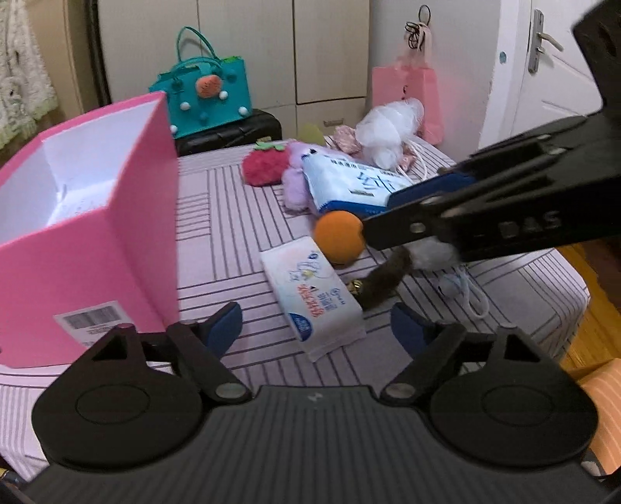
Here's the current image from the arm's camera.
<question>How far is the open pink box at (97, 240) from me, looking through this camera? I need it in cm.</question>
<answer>It's roughly 10.1 centimeters from the lens.</answer>
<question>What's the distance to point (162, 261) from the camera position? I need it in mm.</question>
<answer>177 millimeters, roughly.</answer>
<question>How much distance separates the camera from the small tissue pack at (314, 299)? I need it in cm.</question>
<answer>Somewhere near 17.5 centimeters.</answer>
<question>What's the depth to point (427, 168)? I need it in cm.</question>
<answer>It's roughly 36.5 centimeters from the lens.</answer>
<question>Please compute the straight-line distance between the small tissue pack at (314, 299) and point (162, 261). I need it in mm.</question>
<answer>About 105 millimeters.</answer>
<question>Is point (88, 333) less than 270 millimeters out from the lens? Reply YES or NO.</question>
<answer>YES.</answer>
